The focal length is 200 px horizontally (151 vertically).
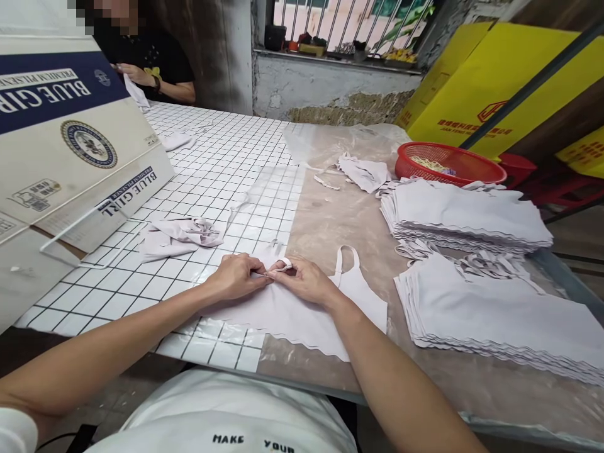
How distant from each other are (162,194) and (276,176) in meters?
0.329

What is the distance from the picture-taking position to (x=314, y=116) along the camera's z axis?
1.780 m

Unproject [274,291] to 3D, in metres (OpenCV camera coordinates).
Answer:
(-0.051, 0.153, 0.348)

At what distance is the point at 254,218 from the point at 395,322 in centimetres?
38.0

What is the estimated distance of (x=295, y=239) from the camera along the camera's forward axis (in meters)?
0.449

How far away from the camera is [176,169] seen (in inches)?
22.19

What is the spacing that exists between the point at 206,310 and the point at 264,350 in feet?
0.383

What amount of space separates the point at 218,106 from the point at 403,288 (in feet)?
7.169

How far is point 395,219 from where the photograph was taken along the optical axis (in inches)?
19.52

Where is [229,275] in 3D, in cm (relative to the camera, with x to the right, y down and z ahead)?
(-11.0, 9.6, 28.7)

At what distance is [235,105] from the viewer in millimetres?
1673

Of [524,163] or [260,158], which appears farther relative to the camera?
[524,163]

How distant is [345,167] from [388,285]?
513mm

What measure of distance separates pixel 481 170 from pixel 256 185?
760 mm

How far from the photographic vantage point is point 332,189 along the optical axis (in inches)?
24.51

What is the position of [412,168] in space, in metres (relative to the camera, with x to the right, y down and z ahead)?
(0.340, -0.242, 0.685)

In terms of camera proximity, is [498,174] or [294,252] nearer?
[294,252]

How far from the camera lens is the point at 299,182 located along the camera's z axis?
0.617 metres

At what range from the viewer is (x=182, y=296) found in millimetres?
252

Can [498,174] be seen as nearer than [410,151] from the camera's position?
Yes

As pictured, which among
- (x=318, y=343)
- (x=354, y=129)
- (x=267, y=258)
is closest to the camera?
(x=318, y=343)

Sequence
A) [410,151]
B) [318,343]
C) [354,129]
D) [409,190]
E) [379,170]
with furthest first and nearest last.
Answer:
1. [354,129]
2. [410,151]
3. [379,170]
4. [409,190]
5. [318,343]

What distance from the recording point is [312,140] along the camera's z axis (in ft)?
2.760
